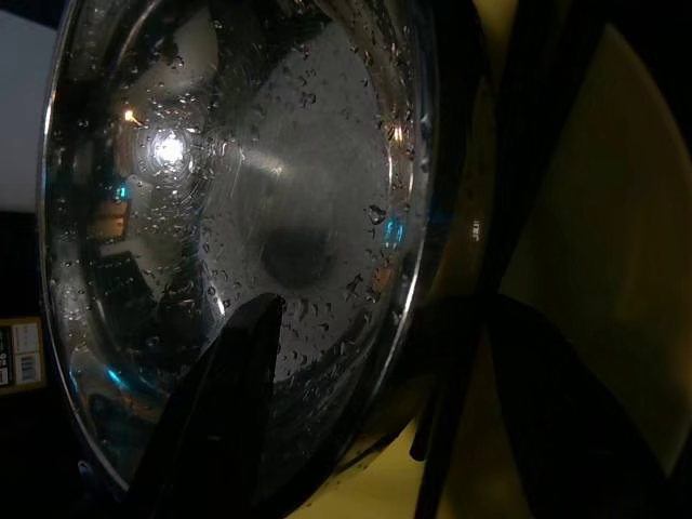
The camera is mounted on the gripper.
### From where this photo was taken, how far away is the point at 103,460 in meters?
0.133 m

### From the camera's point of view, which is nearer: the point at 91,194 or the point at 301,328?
the point at 301,328

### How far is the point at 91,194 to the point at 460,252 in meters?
0.157 m

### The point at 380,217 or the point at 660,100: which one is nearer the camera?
the point at 660,100

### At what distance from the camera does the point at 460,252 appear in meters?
0.073 m

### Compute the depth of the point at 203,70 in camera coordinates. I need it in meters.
0.154 m

